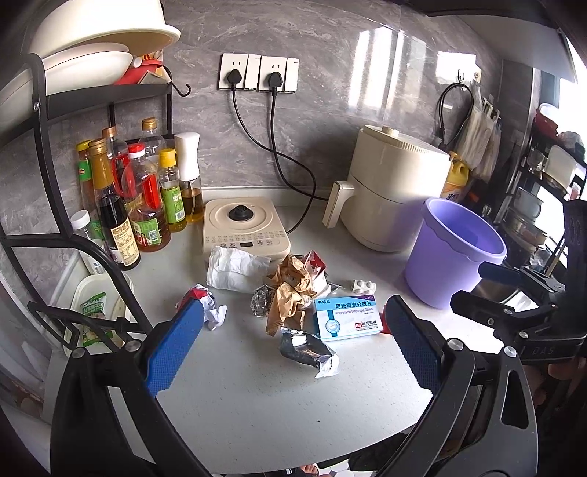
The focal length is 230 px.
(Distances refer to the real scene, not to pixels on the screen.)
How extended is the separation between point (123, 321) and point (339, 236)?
18.15 inches

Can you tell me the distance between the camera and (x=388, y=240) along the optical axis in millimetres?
459

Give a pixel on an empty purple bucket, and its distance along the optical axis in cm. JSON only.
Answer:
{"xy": [453, 253], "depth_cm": 28.5}

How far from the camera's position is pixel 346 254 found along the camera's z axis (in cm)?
47.5

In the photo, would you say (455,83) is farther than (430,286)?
Yes

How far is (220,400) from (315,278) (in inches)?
9.08

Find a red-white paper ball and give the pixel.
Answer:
(207, 306)

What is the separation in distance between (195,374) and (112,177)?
0.33m

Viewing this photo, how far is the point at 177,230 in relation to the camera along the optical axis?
0.46 metres

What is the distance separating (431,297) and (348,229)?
0.816 ft

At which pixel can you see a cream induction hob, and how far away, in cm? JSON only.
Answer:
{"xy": [244, 225], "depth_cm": 46.6}

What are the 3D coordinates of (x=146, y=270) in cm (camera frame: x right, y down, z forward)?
(-27.6, 6.7, 35.8)

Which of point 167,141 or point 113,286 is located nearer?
point 113,286

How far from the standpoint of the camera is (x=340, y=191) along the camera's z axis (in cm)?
45.2

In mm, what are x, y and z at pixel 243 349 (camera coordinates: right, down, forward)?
(-68, 157, 277)

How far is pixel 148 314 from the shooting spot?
11.28 inches

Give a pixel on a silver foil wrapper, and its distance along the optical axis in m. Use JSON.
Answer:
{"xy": [306, 348], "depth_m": 0.252}

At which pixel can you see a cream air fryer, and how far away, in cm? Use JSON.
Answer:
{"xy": [393, 191], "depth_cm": 39.8}

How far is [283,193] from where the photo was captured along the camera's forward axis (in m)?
0.59

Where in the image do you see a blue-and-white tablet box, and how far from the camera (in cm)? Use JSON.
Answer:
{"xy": [347, 317], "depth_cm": 31.3}

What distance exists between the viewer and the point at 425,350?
6.9 cm

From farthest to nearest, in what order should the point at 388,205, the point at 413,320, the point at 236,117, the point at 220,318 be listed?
1. the point at 236,117
2. the point at 388,205
3. the point at 220,318
4. the point at 413,320

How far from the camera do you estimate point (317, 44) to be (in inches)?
14.82
